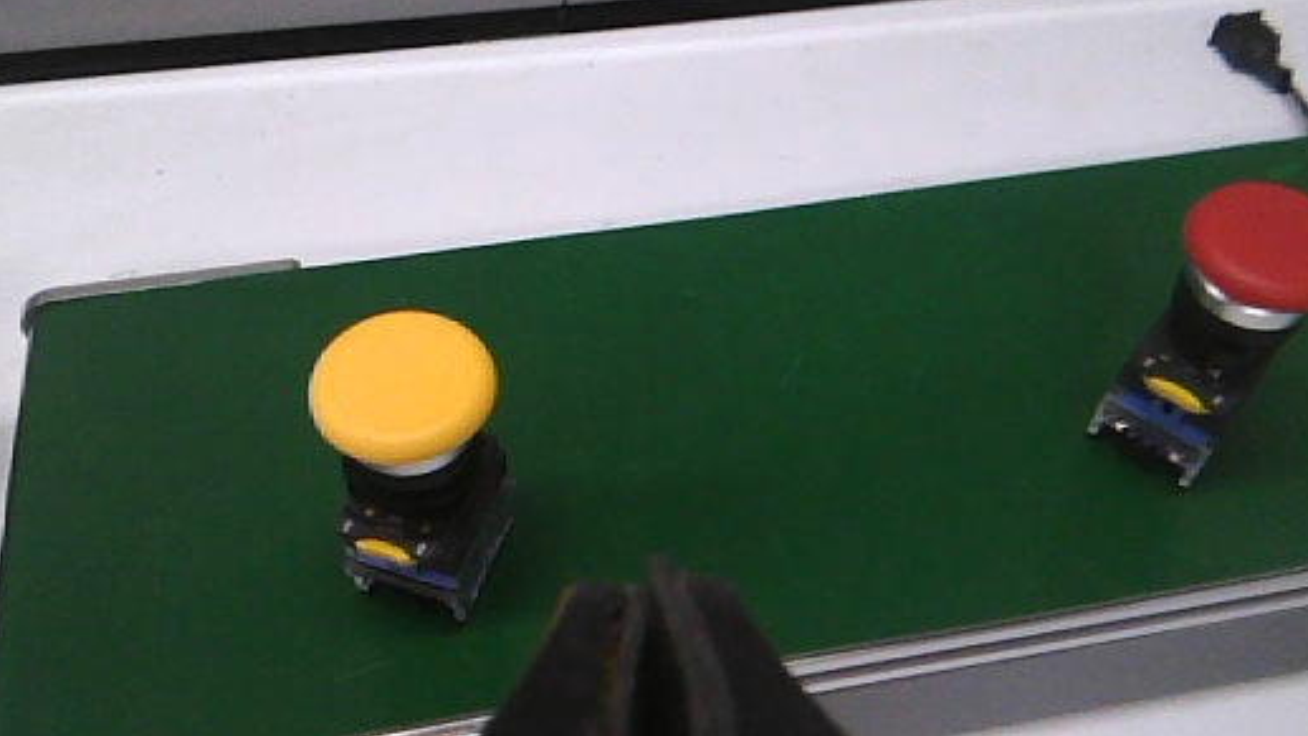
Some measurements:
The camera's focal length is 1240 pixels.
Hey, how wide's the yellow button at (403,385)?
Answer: About 3.8 centimetres
